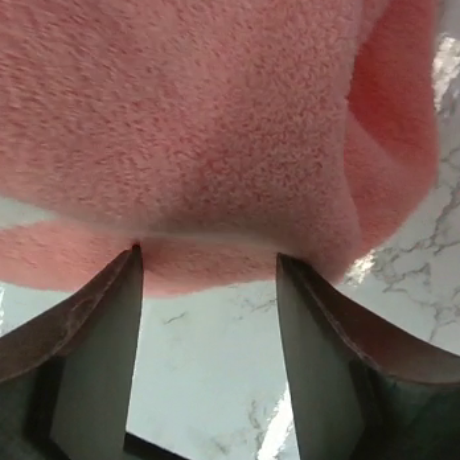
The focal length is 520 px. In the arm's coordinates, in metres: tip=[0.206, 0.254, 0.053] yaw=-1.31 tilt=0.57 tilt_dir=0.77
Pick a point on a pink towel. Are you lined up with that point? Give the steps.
Pink towel: pixel (173, 62)
Going straight down, the gripper lands at: (207, 262)
Error right in the image: about -0.002 m
Error up in the image: about 0.058 m
Image right, in the arm's axes = (cos(yaw), sin(yaw)) = (cos(-1.31), sin(-1.31)) = (0.258, -0.966)
Image up, in the arm's axes = (-sin(yaw), cos(yaw)) = (0.966, 0.258)
Move = error right * image right + error up * image up = -0.002 * (0.258, -0.966) + 0.058 * (0.966, 0.258) = (0.056, 0.017) m
Target = tip + move = (0.206, 0.254) + (0.056, 0.017) = (0.262, 0.271) m
Length of the move = sqrt(0.056^2 + 0.017^2) = 0.059 m
Lined up (within 0.02 m)? 0.059 >= 0.02, so no
